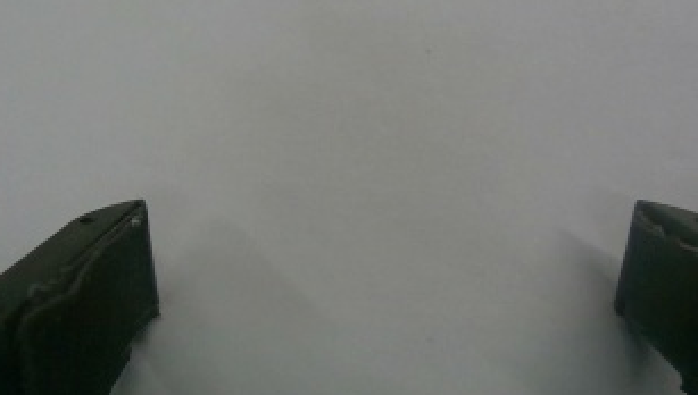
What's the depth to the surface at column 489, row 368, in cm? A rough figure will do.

11

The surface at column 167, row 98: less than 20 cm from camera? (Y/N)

Y

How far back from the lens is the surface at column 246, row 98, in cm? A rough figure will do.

13

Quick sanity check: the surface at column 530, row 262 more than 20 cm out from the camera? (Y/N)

N

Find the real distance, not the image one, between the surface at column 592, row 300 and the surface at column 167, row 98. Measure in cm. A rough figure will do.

12

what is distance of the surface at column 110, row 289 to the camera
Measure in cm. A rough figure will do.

7

